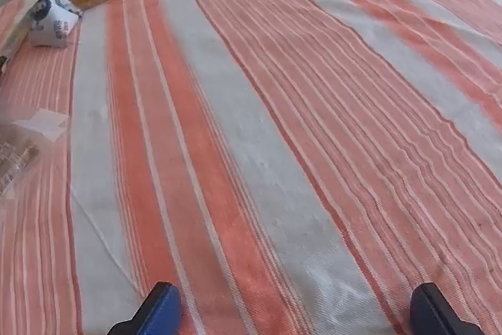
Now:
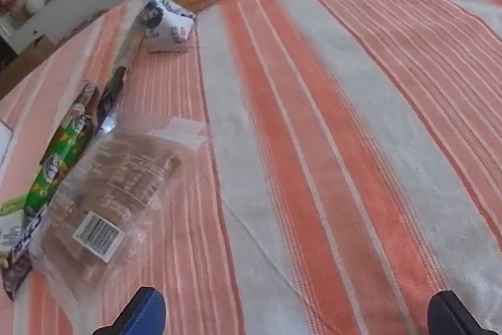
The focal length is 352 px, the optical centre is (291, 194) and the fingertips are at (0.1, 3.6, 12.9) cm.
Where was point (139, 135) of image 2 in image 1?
[6, 124]
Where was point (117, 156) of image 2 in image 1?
out of view
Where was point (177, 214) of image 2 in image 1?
[29, 204]
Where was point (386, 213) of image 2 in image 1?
[225, 207]
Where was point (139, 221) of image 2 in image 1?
out of view
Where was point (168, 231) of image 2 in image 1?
[20, 221]
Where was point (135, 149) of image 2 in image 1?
out of view
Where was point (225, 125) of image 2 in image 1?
[85, 119]
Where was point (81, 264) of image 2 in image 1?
out of view
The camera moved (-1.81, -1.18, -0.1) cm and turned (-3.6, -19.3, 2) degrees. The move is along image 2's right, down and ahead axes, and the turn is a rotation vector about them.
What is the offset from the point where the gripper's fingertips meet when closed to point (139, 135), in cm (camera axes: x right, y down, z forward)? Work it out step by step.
Match in image 1: (6, 124)
Lens distortion: too large to triangulate
Depth by eye ≈ 21.1 cm
Right of the camera ≈ -9.9 cm
Down from the camera ≈ -3.8 cm
From the fingertips = (right, down, depth) - fingertips = (-9.9, -3.8, 21.1) - (0.1, 3.6, 12.9) = (-10.0, -7.4, 8.2) cm
Between the fingers? no
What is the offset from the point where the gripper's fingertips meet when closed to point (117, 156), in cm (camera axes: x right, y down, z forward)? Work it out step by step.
Match in image 1: out of view, so can't triangulate
Depth by eye ≈ 19.6 cm
Right of the camera ≈ -10.7 cm
Down from the camera ≈ -2.3 cm
From the fingertips = (right, down, depth) - fingertips = (-10.7, -2.3, 19.6) - (0.1, 3.6, 12.9) = (-10.8, -5.9, 6.7) cm
Between the fingers? no
